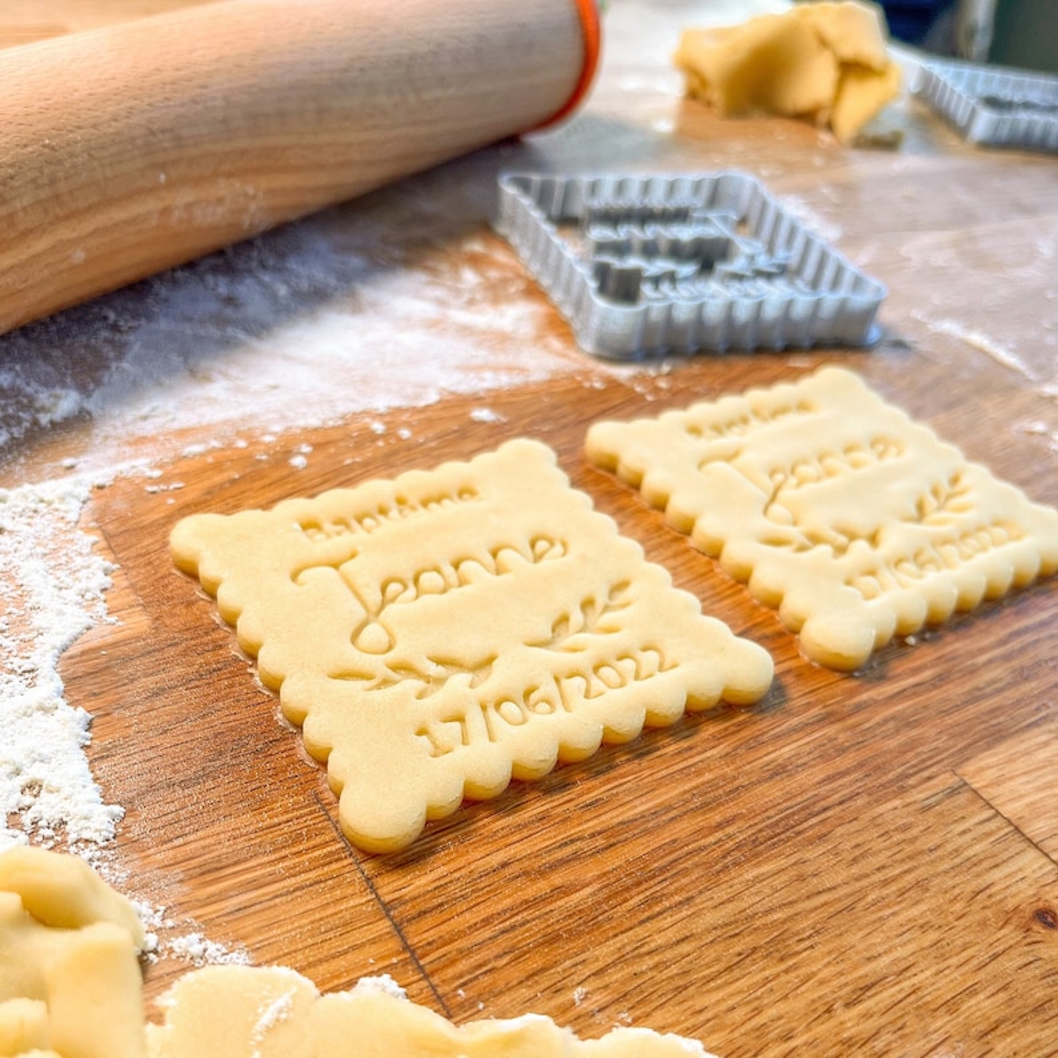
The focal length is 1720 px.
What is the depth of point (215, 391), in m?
0.334
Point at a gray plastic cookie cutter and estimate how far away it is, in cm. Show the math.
Location: (681, 265)
Edge pixels: (495, 223), (878, 305)
Size in the image = √((878 − 495)² + (305 − 223)²) = 392 px
Physical size ≈ 8.7 cm
Distance from the camera = focal length × physical size / size in the image = 1720 × 8.7 / 392 = 38.2 cm
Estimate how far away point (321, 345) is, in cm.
35.3
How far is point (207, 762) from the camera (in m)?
0.266
